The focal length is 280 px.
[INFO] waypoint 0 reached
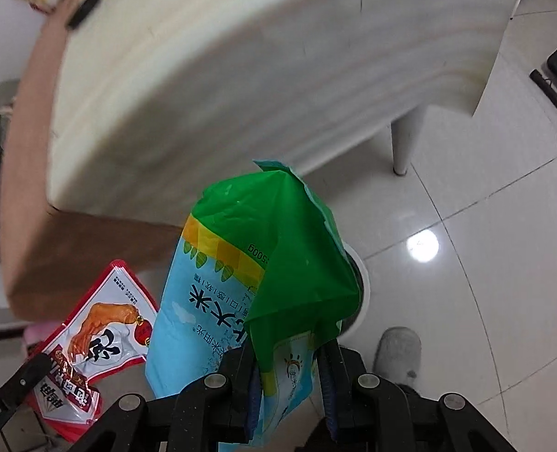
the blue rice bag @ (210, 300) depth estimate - 110 mm
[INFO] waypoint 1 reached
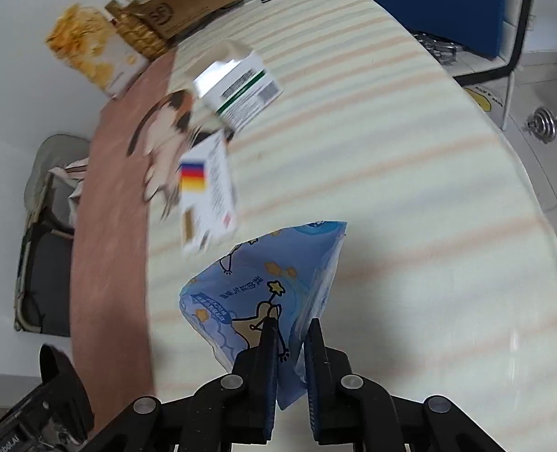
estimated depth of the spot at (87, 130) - 972 mm
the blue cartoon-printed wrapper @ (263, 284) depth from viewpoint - 127 mm
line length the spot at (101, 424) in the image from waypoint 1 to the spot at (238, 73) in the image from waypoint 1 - 520 mm
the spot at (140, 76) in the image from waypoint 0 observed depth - 158 mm
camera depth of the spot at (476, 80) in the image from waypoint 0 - 275 mm
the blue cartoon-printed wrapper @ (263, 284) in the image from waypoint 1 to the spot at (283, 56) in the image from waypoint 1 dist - 361 mm
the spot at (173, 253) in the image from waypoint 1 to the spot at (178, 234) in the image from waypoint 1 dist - 23 mm
